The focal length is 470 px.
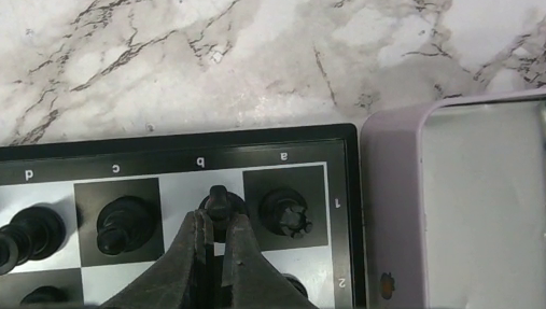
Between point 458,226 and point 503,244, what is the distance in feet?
0.075

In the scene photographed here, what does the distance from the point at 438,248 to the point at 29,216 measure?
0.166m

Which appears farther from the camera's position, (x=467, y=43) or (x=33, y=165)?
(x=467, y=43)

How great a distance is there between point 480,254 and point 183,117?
142 millimetres

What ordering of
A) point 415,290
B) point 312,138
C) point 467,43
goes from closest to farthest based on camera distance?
1. point 415,290
2. point 312,138
3. point 467,43

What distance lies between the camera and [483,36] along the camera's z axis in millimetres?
209

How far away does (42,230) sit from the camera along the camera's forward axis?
0.157m

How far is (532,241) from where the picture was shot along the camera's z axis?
8.40 inches

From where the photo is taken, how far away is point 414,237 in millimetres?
158

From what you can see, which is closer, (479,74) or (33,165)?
(33,165)

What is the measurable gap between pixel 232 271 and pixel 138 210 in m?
0.082

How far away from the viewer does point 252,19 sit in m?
0.194

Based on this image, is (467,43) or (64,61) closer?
(64,61)

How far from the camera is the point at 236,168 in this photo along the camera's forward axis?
177mm

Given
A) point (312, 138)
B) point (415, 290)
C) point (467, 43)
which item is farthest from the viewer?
point (467, 43)

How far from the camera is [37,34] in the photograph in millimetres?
181

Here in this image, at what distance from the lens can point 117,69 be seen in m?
0.186

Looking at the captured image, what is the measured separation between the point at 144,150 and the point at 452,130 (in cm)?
13.0

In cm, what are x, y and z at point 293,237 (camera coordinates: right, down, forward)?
(0.8, 3.2, 18.1)

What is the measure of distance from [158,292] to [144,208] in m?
0.091

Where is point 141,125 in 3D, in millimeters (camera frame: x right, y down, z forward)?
(-54, -12, 188)

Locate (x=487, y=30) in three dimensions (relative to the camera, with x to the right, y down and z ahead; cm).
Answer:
(9.2, -5.3, 20.9)

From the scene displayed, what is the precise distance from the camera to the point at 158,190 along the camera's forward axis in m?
0.173
